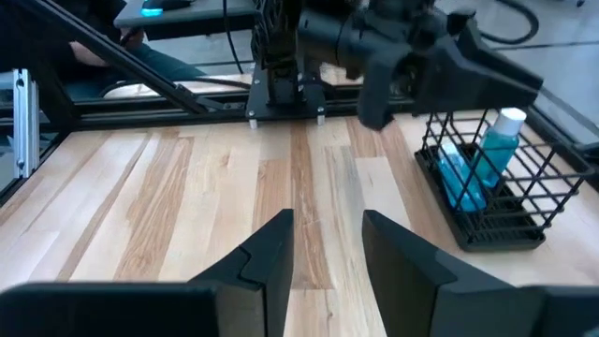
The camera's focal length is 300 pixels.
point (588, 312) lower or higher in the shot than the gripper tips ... lower
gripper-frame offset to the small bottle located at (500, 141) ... right: 192 mm, down: 25 mm, forward: 198 mm
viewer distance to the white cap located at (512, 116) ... 295 mm
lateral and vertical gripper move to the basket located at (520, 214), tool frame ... right: 215 mm, down: 96 mm
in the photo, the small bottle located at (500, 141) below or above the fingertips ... above
